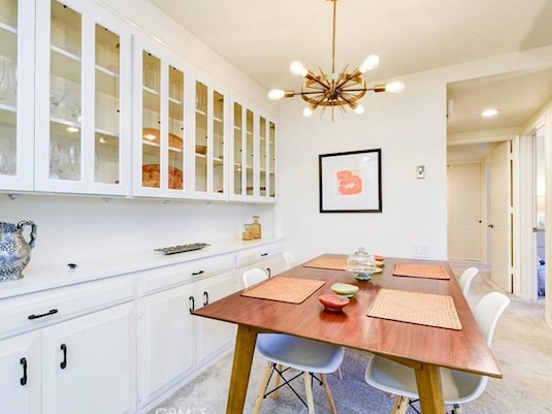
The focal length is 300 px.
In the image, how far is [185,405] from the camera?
180cm

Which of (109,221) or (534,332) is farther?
(534,332)

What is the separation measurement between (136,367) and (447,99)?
3614 millimetres

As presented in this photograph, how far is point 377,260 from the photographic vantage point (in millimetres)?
2354

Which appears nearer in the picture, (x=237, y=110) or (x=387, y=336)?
(x=387, y=336)

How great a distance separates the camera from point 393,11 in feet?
6.79

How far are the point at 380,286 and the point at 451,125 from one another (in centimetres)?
356

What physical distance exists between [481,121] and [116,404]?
4.88m

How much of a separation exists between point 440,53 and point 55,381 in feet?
11.2

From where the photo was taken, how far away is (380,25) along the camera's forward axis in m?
2.21

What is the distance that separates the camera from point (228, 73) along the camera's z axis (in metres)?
2.75

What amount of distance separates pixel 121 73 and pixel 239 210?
1.89m

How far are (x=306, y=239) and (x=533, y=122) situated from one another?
10.2 ft

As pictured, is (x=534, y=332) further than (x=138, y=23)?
Yes

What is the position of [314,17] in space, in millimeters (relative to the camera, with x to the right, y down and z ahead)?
(259, -1321, 2090)

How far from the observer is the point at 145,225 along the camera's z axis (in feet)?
7.35

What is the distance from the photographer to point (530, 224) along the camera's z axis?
4098 mm

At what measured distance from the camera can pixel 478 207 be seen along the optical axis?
6553 mm

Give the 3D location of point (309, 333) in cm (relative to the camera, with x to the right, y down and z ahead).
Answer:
(12, 46, 110)

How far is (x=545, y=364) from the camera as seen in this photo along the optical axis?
2461 millimetres

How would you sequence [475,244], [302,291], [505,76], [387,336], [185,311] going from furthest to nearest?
[475,244], [505,76], [185,311], [302,291], [387,336]

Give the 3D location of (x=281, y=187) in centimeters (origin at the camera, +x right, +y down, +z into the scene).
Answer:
(5, -24, 360)

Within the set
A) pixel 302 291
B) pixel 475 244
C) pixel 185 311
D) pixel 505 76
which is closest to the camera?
pixel 302 291
